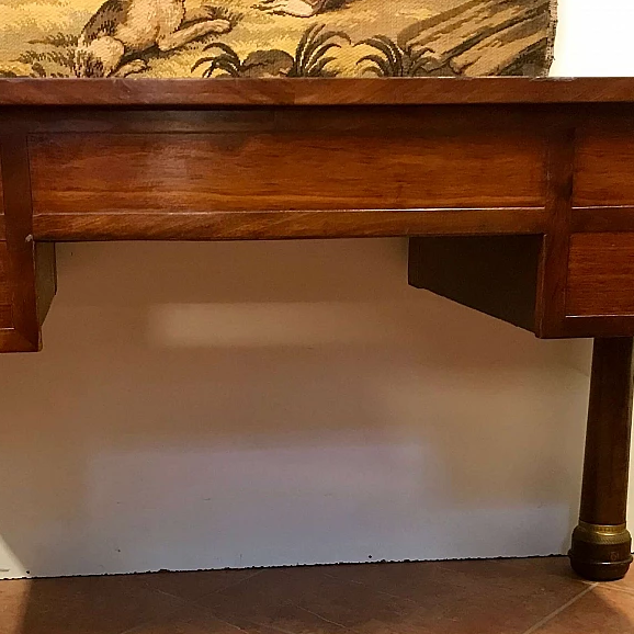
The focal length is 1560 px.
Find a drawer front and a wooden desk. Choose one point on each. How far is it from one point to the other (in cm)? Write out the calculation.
Drawer front: pixel (278, 178), depth ≈ 175.6 cm
Wooden desk: pixel (237, 165), depth ≈ 174.5 cm
Gap across the image ≈ 4.8 cm
Depth gap = 175.6 − 174.5 = 1.1 cm
Total distance = √(gap across the image² + depth gap²) = √(4.8² + 1.1²) = 4.9 cm
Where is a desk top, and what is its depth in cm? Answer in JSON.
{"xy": [225, 92], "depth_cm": 169.6}
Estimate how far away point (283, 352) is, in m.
2.492
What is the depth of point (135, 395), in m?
2.487
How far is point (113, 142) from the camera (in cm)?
172.8
